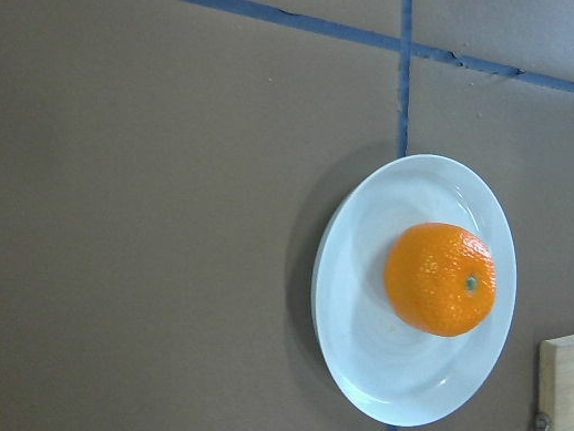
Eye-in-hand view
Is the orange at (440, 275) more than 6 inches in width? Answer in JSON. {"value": false}
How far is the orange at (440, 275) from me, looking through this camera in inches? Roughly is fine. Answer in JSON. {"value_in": 13}
